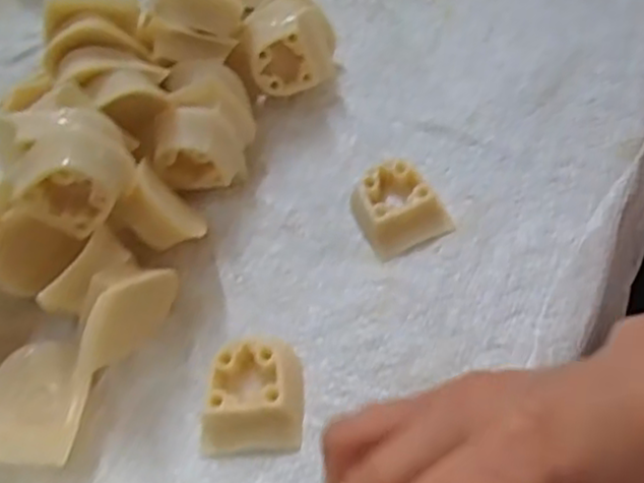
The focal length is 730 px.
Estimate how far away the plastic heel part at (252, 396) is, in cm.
28.4
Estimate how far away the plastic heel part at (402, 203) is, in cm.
33.1
